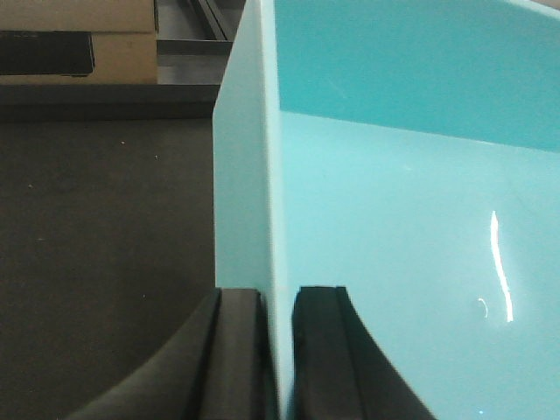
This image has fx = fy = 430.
Operator: The blue bin near (394, 227) is less than 17 cm from camera, true? Return a boolean.
Robot: False
Operator: what is distance of point (244, 397) to the camera
Report lengths in cm. A rough figure will do.
Robot: 7 cm
Operator: What distance is there between the blue bin near (394, 227) and point (224, 308)? Report lengths in cm. A rough figure will do.
Robot: 15 cm
Operator: Based on this photo, what's the distance between point (244, 397) and point (472, 317)? Report lengths in cm. A rough figure will do.
Robot: 20 cm
Operator: What distance separates point (354, 122) from the camera? Report lengths in cm. A rough figure will do.
Robot: 25 cm
Operator: Along the viewing direction, how far away is point (224, 308)? Report lengths in cm. A rough figure will do.
Robot: 10 cm
Operator: Give the depth of point (161, 259) relative to the camera. Report lengths in cm. A rough figure will do.
Robot: 60 cm
